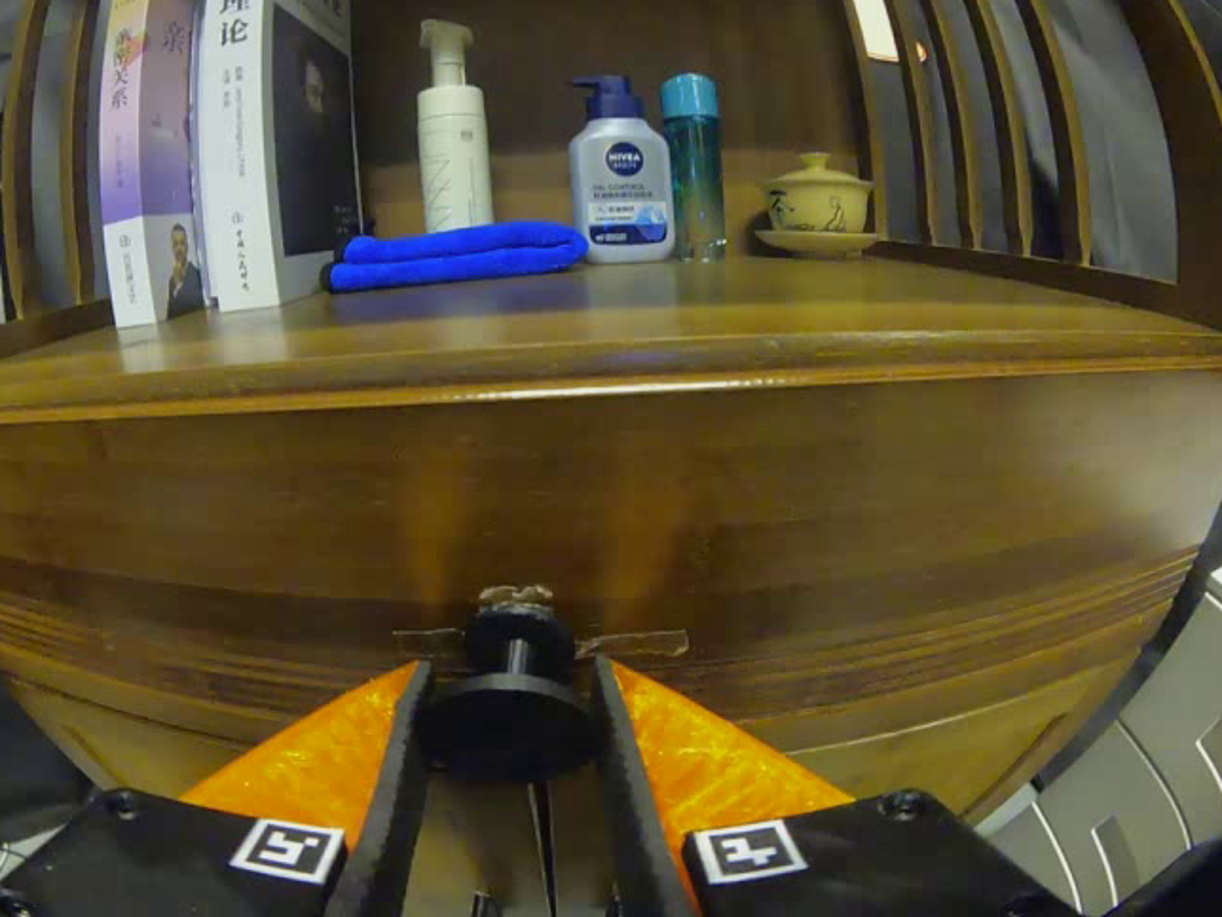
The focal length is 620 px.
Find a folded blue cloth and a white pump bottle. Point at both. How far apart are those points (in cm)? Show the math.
Folded blue cloth: pixel (456, 255), depth ≈ 31.0 cm
White pump bottle: pixel (454, 131), depth ≈ 33.5 cm
Offset in the image plane ≈ 10.2 cm
Depth offset = 33.5 - 31.0 = 2.5 cm
Straight-line distance = √(offset in the image plane² + depth offset²) = √(10.2² + 2.5²) = 10.5 cm
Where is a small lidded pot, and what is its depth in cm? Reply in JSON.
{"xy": [816, 204], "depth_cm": 35.0}
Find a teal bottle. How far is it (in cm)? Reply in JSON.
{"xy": [693, 160], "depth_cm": 34.7}
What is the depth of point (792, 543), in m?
0.134
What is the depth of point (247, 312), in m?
0.257
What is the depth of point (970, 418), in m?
0.119
